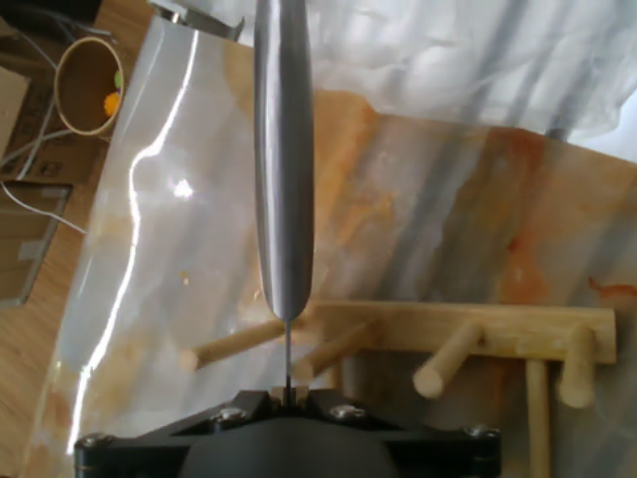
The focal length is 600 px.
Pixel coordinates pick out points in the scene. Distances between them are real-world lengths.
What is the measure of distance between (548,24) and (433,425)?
0.193 metres

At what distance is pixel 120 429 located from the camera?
0.382 meters

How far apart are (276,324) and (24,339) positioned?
1.637 metres

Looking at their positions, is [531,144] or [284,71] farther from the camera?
[531,144]

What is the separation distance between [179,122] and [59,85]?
1119 mm

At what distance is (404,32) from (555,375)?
0.173 m

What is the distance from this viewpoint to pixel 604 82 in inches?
10.13

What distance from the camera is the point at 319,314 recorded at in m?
0.307

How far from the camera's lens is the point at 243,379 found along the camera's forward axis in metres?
0.344

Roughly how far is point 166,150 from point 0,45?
1.115 meters

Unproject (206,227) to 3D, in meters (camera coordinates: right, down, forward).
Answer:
(-0.065, -0.007, 0.345)

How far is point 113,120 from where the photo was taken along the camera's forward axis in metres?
1.245

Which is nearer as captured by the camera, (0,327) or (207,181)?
(207,181)

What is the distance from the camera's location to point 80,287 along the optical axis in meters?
0.390

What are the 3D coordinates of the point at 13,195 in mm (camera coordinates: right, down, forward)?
(-724, -103, 1407)

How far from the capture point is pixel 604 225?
259 millimetres

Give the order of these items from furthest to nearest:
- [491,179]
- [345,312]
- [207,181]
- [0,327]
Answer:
[0,327] → [207,181] → [345,312] → [491,179]

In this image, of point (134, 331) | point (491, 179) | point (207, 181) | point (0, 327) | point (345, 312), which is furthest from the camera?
point (0, 327)

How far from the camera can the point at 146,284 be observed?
0.366 metres

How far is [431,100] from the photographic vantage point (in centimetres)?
28.8

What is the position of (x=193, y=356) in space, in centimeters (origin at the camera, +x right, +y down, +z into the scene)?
(-5.0, 4.7, 24.0)

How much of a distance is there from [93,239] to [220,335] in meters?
0.110

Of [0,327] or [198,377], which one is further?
[0,327]
